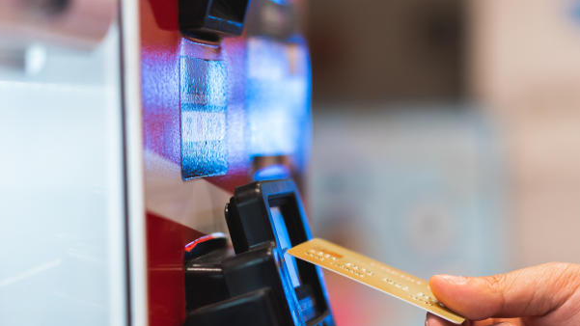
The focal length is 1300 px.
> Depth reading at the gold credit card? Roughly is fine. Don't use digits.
fifty-nine centimetres
